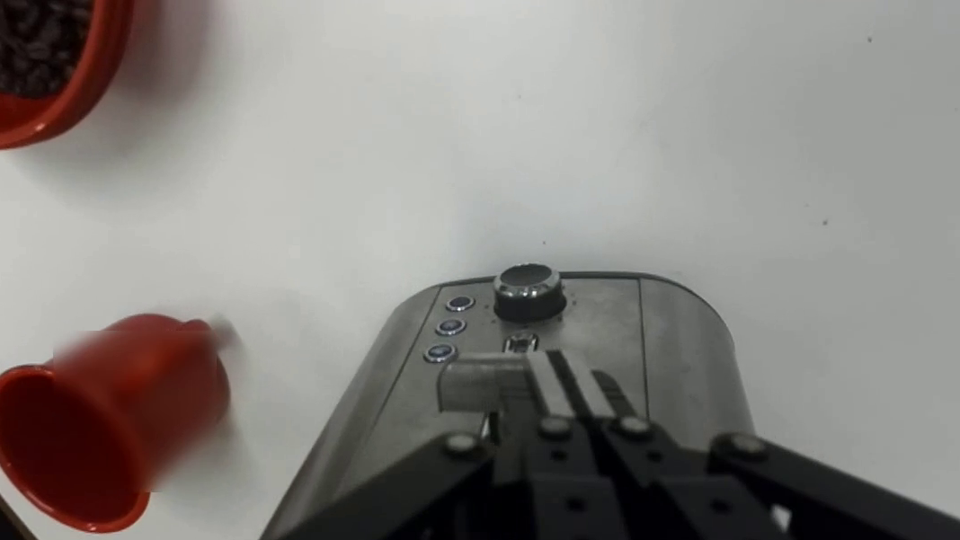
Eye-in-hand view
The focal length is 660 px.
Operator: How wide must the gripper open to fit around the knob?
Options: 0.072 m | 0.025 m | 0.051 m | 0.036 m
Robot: 0.025 m
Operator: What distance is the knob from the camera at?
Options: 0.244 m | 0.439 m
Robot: 0.244 m
